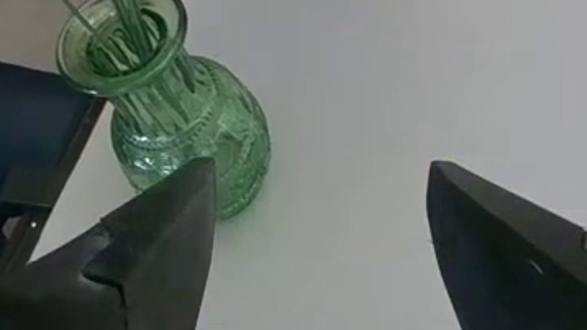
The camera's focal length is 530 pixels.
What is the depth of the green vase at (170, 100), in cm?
23.7
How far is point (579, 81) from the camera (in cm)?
29.4
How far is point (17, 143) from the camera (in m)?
0.57
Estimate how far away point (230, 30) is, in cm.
36.1
